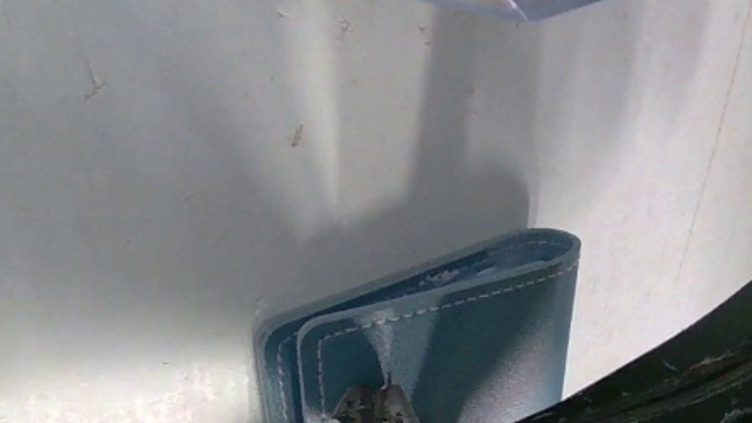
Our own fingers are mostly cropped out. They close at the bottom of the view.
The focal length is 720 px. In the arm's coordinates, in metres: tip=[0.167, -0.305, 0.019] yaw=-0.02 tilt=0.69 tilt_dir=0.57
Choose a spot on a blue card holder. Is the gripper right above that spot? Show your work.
Blue card holder: at (452, 329)
Spot straight below the gripper: (336, 373)
Gap right in the image: about 0.022 m
Gap up in the image: about 0.009 m
Image right, in the arm's axes = (cos(yaw), sin(yaw)) = (cos(-0.02), sin(-0.02)) = (1.000, -0.020)
Image up, in the arm's axes = (-sin(yaw), cos(yaw)) = (0.020, 1.000)
Move = gap right * image right + gap up * image up = 0.022 * (1.000, -0.020) + 0.009 * (0.020, 1.000) = (0.022, 0.009) m
Target = tip + move = (0.167, -0.305) + (0.022, 0.009) = (0.189, -0.296) m
Length of the move = sqrt(0.022^2 + 0.009^2) = 0.024 m
Lined up (within 0.02 m)? 0.024 >= 0.02, so no
